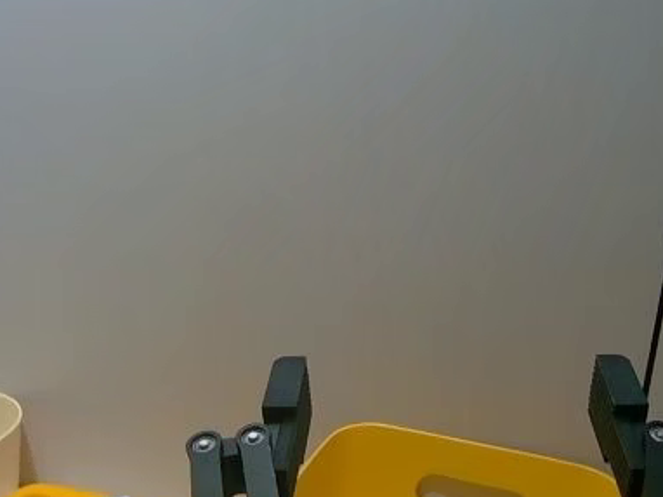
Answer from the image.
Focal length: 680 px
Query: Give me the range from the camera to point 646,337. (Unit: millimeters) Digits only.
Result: 406
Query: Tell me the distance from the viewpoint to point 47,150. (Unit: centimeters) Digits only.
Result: 51.0
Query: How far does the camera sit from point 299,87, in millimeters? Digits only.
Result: 438
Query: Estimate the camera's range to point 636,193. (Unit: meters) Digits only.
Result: 0.387
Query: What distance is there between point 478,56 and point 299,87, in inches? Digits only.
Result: 4.5
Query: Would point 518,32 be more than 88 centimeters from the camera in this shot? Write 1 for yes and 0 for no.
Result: 0
